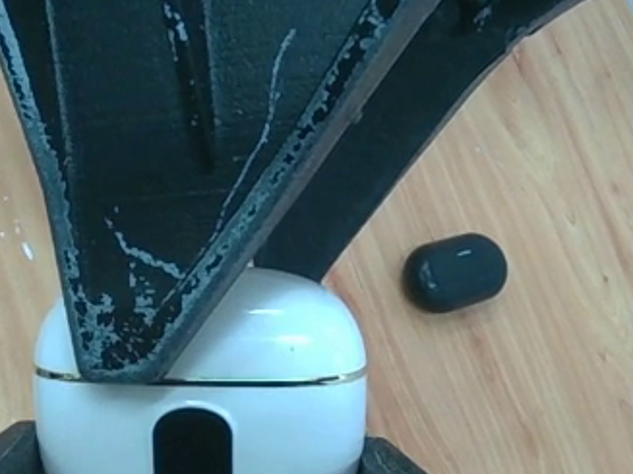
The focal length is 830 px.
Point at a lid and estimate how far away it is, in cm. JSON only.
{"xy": [279, 335], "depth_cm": 12.4}
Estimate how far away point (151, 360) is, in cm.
11.6
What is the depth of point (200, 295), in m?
0.109
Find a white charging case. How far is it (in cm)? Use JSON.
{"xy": [210, 453], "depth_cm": 12.6}
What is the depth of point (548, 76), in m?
0.556
